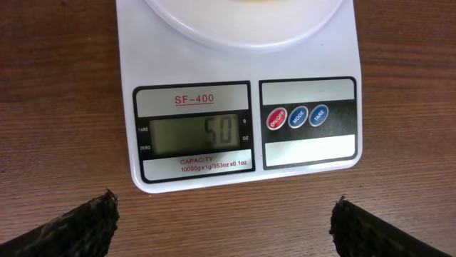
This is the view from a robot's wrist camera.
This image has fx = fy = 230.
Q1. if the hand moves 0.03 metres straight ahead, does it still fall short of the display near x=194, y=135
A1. Yes.

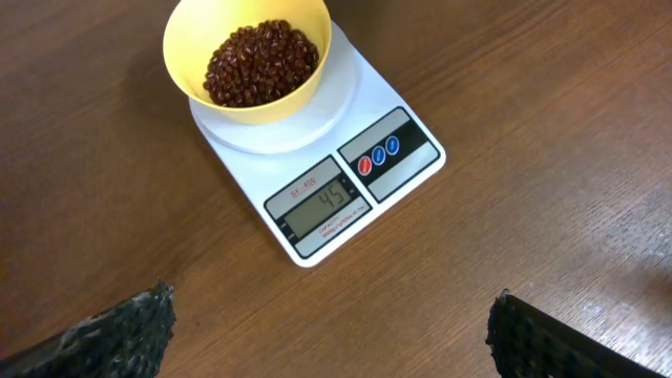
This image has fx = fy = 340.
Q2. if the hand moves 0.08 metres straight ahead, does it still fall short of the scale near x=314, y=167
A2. Yes.

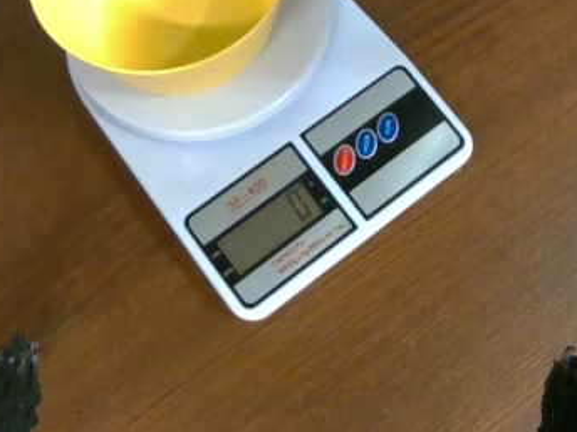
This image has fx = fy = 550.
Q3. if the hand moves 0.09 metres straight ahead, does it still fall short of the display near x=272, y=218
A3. Yes.

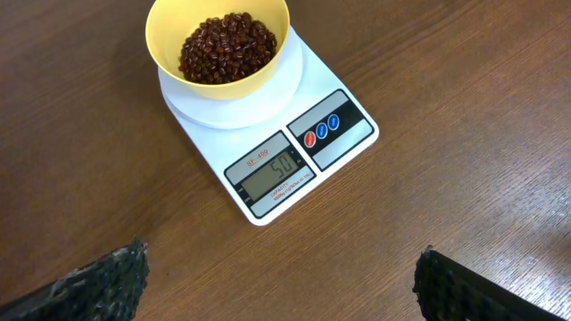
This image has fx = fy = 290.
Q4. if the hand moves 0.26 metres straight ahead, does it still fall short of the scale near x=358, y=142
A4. No.

